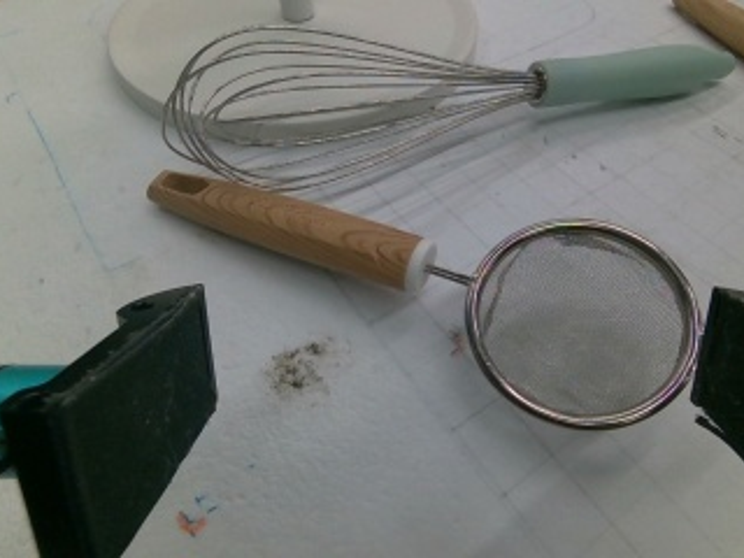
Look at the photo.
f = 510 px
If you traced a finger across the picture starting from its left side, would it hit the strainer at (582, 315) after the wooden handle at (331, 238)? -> yes
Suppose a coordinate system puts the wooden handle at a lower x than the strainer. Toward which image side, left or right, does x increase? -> right
